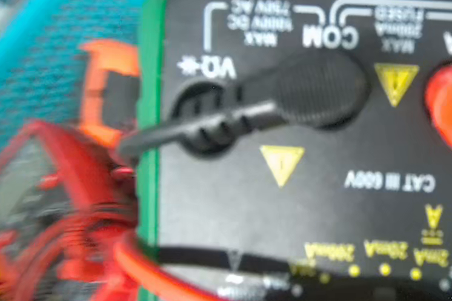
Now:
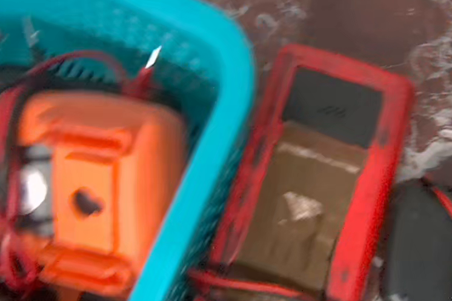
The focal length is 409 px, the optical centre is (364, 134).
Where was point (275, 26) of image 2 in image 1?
hidden
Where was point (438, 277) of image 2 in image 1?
hidden
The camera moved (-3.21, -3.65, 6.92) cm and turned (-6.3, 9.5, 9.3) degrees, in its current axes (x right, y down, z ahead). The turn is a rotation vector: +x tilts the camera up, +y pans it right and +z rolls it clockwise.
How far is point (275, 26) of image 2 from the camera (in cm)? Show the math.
In image 1: hidden, so can't triangulate
Depth ≈ 28.4 cm
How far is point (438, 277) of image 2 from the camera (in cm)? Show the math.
In image 1: hidden, so can't triangulate
Depth ≈ 20.7 cm
